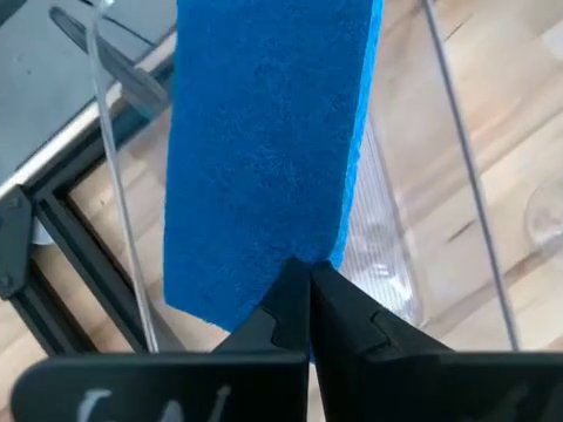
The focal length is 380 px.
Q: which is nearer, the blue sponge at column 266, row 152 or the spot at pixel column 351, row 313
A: Going with the spot at pixel column 351, row 313.
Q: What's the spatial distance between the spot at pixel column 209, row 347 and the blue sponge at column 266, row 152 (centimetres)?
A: Approximately 20.4 centimetres.
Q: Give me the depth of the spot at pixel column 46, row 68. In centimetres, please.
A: Close to 118.7 centimetres.
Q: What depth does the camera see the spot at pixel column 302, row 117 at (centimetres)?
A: Looks like 10.6 centimetres.
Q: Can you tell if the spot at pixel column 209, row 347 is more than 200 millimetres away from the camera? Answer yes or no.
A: yes
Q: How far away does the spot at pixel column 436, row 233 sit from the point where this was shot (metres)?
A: It's about 0.258 metres away.
